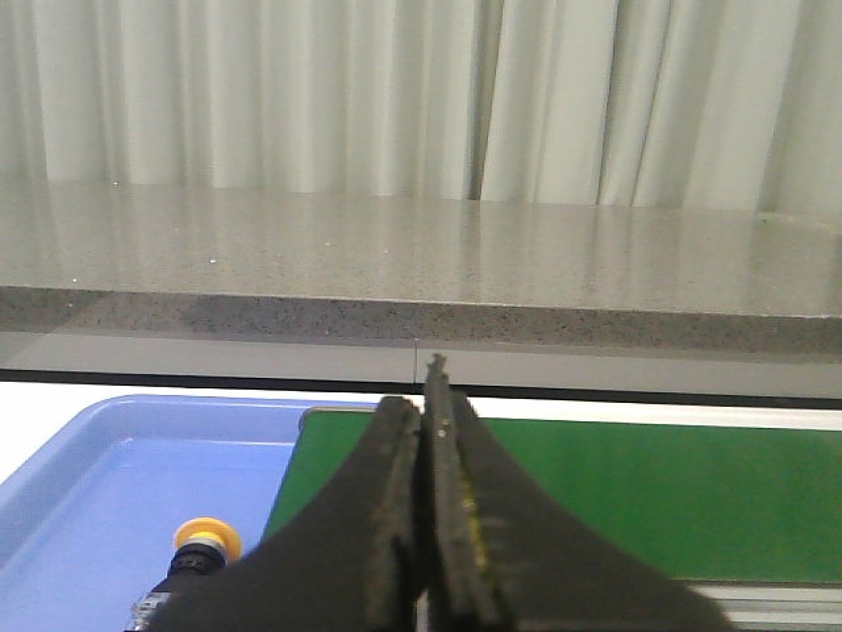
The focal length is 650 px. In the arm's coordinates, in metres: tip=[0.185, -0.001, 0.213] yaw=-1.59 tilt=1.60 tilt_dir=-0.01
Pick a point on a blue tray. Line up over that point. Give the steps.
Blue tray: pixel (78, 475)
Going straight down, the gripper lands: below the image
Error right in the image: about -0.226 m
Error up in the image: about 0.303 m
Image right, in the arm's axes = (cos(yaw), sin(yaw)) = (cos(-1.59), sin(-1.59)) = (-0.019, -1.000)
Image up, in the arm's axes = (-sin(yaw), cos(yaw)) = (1.000, -0.019)
Move = error right * image right + error up * image up = -0.226 * (-0.019, -1.000) + 0.303 * (1.000, -0.019) = (0.307, 0.220) m
Target = tip + move = (0.185, -0.001) + (0.307, 0.220) = (0.492, 0.219) m
Distance to move = sqrt(0.307^2 + 0.220^2) = 0.378 m
Lined up before moving (within 0.02 m)? 0.378 >= 0.02, so no
